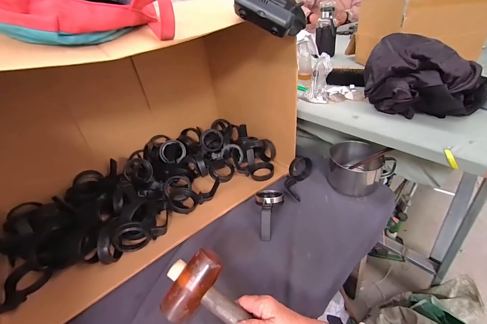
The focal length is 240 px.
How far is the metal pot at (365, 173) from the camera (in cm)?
65.9
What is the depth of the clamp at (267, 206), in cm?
58.4
